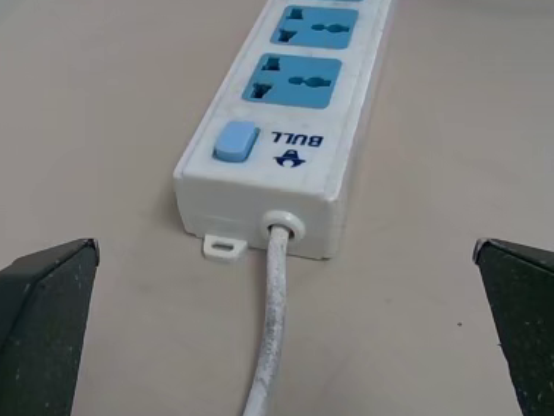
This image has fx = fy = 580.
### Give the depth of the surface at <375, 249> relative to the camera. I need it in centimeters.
21.1

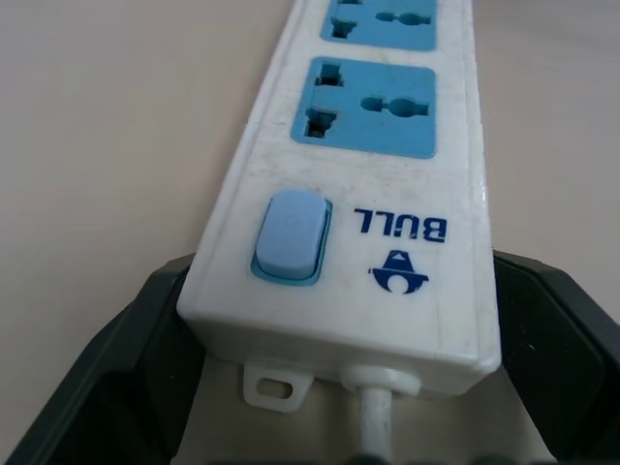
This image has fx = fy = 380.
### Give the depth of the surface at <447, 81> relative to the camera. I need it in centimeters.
10.2

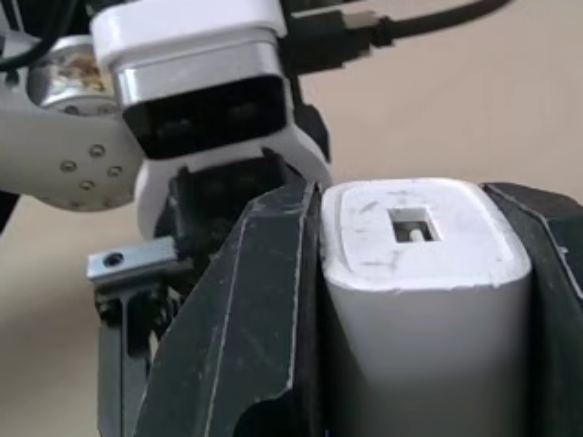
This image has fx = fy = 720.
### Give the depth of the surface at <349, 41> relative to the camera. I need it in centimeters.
21.1

